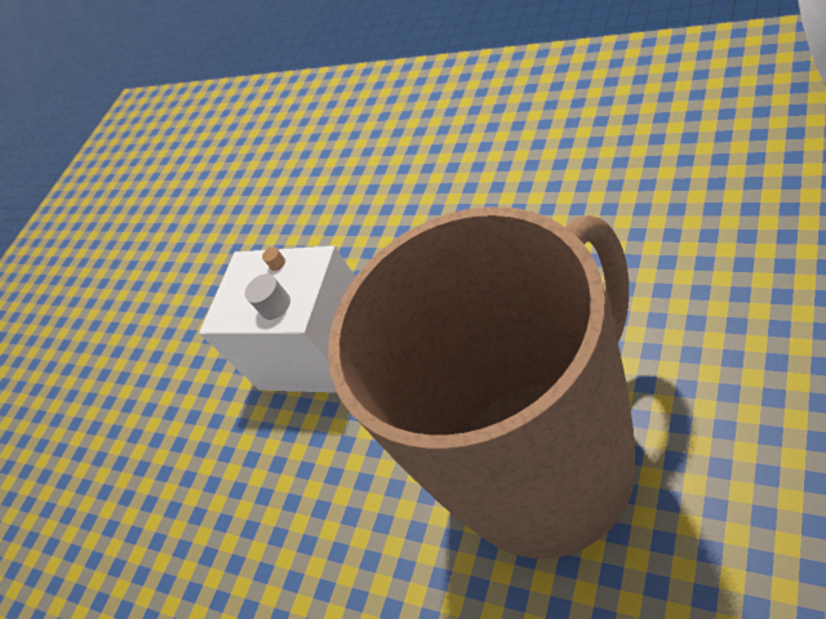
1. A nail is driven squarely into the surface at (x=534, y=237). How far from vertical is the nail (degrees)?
90
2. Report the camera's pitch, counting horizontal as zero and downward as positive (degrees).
48
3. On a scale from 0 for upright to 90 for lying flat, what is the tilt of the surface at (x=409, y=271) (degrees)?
0
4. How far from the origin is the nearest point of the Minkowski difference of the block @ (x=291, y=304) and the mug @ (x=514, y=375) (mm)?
67
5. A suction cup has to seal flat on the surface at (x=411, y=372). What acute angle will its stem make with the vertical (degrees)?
88
